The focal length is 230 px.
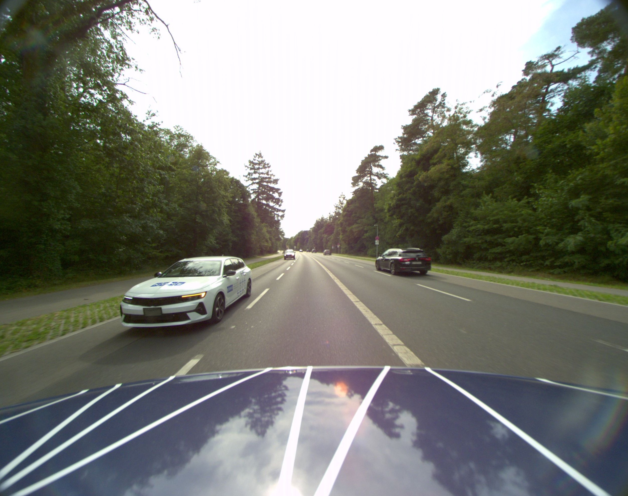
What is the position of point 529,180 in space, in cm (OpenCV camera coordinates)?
(1389, -435, 1515)

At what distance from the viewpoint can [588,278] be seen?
11.7 m

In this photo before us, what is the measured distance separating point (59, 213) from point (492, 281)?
2039 cm

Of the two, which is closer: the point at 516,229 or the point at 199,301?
the point at 199,301

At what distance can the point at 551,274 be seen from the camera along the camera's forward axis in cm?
1312

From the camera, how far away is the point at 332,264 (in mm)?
22274

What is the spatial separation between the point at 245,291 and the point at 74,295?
24.3 ft

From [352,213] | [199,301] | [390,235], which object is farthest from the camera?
[352,213]

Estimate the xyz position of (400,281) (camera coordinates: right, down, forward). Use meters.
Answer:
(4.14, 1.59, 11.03)

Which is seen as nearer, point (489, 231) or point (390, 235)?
point (489, 231)

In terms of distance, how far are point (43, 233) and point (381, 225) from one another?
42.2 metres

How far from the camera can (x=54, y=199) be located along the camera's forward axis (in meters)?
10.4

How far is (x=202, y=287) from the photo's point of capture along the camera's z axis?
497cm

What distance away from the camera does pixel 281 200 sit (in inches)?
2439

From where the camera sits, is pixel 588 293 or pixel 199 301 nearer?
pixel 199 301

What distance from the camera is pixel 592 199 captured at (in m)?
11.6

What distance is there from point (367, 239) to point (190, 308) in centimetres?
4791

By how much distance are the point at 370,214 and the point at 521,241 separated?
3285cm

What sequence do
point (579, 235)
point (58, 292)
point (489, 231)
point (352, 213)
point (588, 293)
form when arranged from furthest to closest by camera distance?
point (352, 213), point (489, 231), point (579, 235), point (58, 292), point (588, 293)

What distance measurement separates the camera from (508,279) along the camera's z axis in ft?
40.1

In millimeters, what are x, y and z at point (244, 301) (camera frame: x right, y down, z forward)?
(-2318, 1784, 7500)

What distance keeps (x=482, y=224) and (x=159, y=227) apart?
76.6 ft

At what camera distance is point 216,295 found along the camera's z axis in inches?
193
